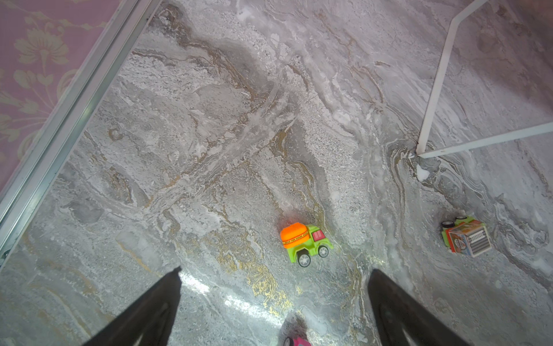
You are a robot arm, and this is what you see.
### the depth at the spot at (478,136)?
Roughly 27.8 centimeters.

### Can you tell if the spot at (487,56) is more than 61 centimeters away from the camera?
nope

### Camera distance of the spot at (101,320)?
Depth: 19.1 centimeters.

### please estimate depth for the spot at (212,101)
Close to 22.4 centimeters.

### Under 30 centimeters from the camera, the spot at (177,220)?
yep

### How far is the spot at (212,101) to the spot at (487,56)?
Around 40.9 centimeters, point to point.

